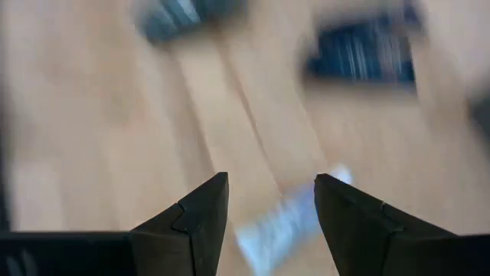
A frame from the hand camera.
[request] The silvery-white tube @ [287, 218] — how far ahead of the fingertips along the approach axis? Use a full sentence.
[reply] In the pointing direction, the distance still to close between the jaws and the silvery-white tube @ [287, 218] is 6.4 cm.
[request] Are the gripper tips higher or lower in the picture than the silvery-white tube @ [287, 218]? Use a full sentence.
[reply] In the picture, the gripper tips appear higher than the silvery-white tube @ [287, 218].
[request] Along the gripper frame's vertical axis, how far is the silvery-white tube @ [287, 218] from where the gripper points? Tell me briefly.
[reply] Shift 7.0 cm down.
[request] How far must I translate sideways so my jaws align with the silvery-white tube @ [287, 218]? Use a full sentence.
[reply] The side offset from the fingertips to the silvery-white tube @ [287, 218] works out to 2.2 cm to the right.
